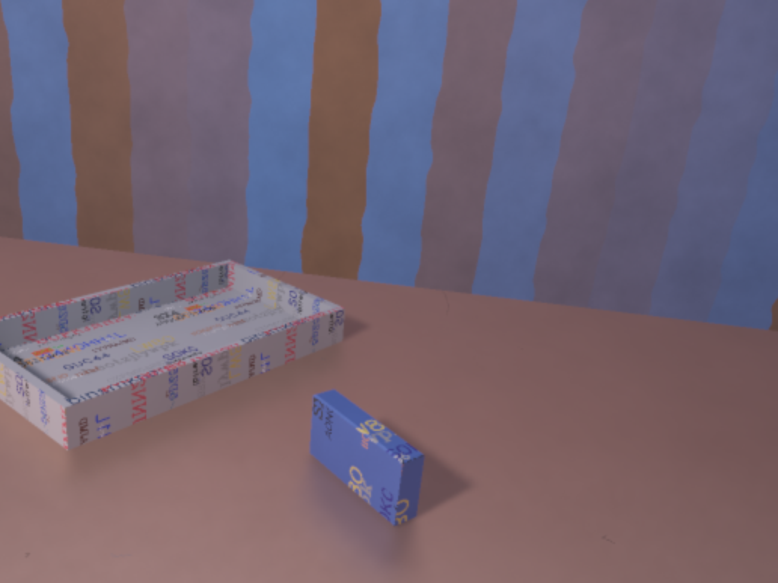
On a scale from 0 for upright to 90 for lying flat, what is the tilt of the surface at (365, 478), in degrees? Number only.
0

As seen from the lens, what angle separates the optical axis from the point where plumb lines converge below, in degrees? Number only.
69

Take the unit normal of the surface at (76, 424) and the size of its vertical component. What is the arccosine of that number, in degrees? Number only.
90

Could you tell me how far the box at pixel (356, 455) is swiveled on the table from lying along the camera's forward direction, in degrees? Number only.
41

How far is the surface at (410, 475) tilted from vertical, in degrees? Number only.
0

